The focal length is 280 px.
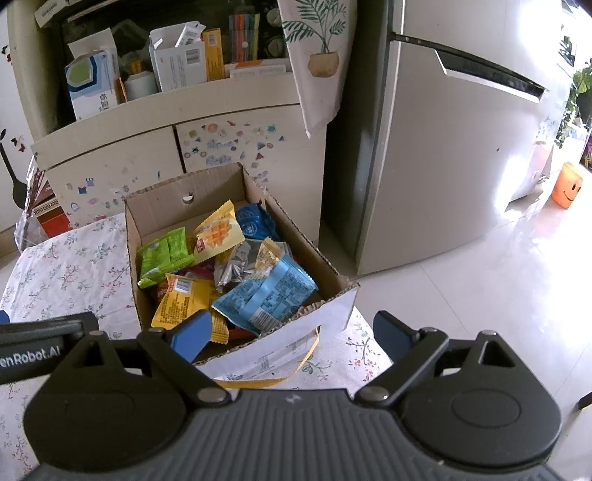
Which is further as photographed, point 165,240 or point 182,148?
point 182,148

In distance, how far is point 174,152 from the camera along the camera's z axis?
1.315ft

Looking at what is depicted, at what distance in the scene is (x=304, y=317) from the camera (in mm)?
208

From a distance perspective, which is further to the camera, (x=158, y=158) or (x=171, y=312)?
(x=158, y=158)

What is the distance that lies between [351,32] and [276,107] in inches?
7.50

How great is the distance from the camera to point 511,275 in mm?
689

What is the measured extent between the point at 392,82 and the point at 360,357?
1.259 ft

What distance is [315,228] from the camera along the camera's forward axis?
24.77 inches

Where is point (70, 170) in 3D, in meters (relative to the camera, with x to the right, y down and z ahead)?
(-0.377, -0.134, 0.341)

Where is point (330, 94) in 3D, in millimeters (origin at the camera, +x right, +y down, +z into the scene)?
(63, -259, 408)

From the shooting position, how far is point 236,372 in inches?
8.41

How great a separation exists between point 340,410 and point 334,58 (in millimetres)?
452

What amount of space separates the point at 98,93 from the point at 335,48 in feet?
1.229

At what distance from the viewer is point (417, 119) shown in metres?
0.385

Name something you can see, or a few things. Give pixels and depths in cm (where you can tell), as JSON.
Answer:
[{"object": "cream cabinet", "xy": [155, 140], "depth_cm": 37.4}, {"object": "orange bucket", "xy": [565, 188]}, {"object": "open cardboard box", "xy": [184, 192], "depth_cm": 38.1}, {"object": "fridge", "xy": [444, 148], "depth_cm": 44.0}, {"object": "floral cloth", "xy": [70, 266], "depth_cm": 35.2}]

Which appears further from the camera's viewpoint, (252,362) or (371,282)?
(371,282)

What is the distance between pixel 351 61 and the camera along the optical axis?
1.419 feet

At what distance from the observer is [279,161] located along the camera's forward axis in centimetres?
48.1
